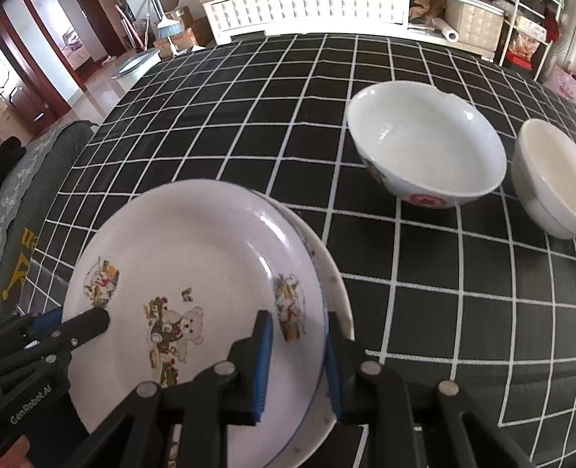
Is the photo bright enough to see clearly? Yes, the table and the dishes are lit well enough to see clearly.
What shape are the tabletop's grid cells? They are four-sided, like squares seen at an angle.
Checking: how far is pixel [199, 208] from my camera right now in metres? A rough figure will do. 0.15
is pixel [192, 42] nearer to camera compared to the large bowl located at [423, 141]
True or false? False
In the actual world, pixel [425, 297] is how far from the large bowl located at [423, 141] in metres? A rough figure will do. 0.12
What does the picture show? A black gripper is at white dishes decorated with small cartoon figures, on a dark table with a white grid, with two more white bowls or cups to the right and a cluttered room behind.
